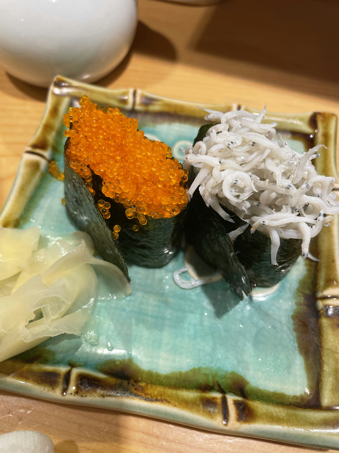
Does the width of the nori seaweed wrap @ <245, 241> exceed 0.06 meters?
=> no
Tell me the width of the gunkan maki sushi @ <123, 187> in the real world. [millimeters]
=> Looks like 40 millimeters.
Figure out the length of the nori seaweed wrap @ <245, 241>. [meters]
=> Somewhere around 0.057 meters.
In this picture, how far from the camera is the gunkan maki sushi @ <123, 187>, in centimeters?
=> The gunkan maki sushi @ <123, 187> sits about 11.9 centimeters away.
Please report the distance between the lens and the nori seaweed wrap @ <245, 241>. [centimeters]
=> The nori seaweed wrap @ <245, 241> sits about 12.8 centimeters away.
